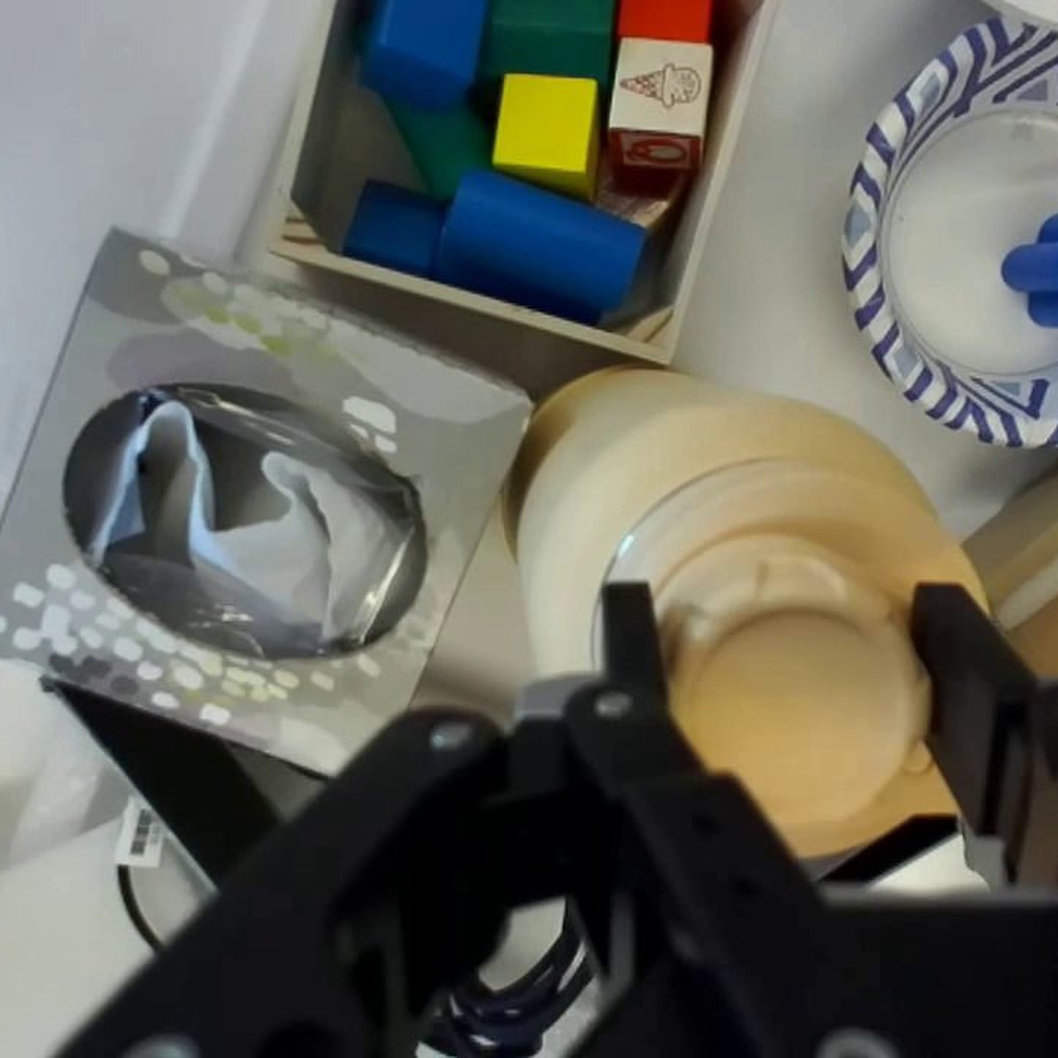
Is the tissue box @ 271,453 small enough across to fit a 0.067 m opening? Nope.
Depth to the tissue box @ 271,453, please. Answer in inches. Roughly 10.3 in from the viewpoint.
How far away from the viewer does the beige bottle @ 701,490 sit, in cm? It's about 18.5 cm away.
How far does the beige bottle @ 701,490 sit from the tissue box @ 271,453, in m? It's about 0.123 m.
